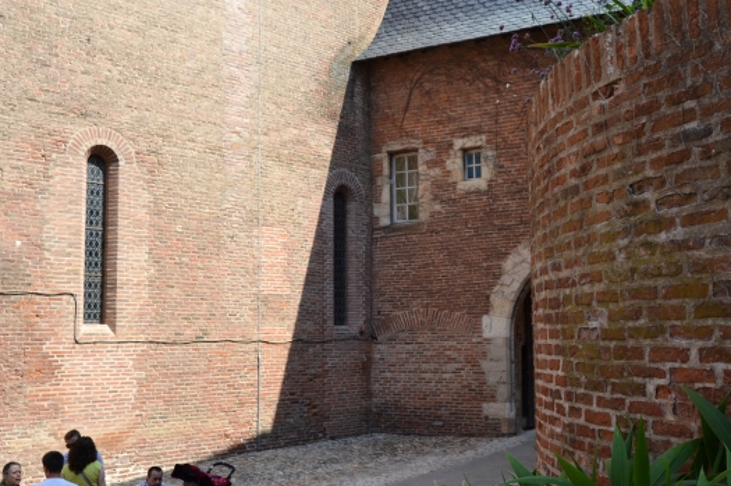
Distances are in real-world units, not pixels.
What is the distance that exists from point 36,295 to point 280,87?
6.26 m

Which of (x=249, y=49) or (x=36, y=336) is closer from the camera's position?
(x=36, y=336)

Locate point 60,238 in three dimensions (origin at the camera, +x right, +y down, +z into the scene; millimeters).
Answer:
(-4328, -62, 11998)

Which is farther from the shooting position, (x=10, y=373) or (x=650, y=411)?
(x=10, y=373)

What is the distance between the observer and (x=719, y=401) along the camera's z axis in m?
2.95

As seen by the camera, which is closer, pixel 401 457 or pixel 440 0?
pixel 401 457

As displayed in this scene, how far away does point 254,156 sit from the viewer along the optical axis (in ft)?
49.5

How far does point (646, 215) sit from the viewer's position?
3316 mm

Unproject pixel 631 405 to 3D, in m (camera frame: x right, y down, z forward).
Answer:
(1.00, 0.62, 3.31)

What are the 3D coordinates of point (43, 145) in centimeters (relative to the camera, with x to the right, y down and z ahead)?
(-451, -137, 1187)

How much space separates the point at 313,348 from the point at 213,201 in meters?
3.60

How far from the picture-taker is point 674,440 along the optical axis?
3078 mm

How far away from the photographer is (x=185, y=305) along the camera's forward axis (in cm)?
1368

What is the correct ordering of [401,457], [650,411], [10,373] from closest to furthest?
[650,411], [10,373], [401,457]

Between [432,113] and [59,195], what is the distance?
25.6 feet

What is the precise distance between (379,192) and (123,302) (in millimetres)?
6517

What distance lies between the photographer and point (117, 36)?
12.9 meters

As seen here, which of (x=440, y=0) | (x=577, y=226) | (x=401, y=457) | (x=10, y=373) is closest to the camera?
(x=577, y=226)

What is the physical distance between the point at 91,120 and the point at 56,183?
3.66ft

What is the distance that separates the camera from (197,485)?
8233 mm

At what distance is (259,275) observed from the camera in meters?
15.1

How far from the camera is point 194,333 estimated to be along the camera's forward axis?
13783 mm

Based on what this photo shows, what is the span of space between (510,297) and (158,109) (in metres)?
7.13
